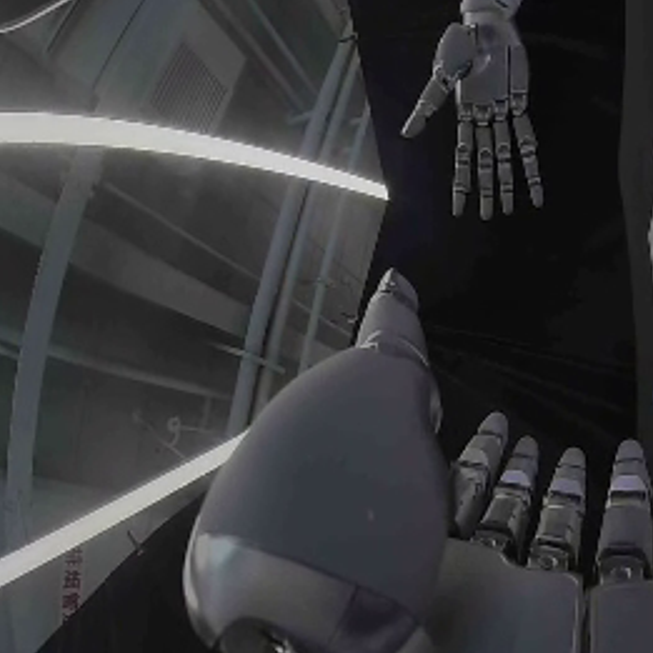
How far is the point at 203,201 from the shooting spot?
257.8 cm

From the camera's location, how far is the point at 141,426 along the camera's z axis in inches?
98.73

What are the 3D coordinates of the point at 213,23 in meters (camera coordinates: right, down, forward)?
(-0.992, -1.902, 2.276)

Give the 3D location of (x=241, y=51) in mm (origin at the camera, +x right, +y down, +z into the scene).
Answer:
(-796, -1832, 2505)

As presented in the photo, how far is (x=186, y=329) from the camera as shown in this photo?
105.29 inches

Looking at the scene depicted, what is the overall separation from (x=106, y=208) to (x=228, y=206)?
977 millimetres

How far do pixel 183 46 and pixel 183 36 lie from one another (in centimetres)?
6.4

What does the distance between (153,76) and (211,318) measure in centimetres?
157.8

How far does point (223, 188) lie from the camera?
2.677 meters

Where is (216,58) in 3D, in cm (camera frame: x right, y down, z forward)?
(-95.6, -169.1, 237.8)

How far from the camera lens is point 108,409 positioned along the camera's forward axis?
7.551 ft

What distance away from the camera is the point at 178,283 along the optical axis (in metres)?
2.566

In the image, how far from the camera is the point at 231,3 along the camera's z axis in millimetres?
2265

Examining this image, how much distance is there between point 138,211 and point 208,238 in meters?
0.607

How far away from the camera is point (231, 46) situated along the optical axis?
2437 millimetres

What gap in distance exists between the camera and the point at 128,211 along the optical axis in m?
2.183
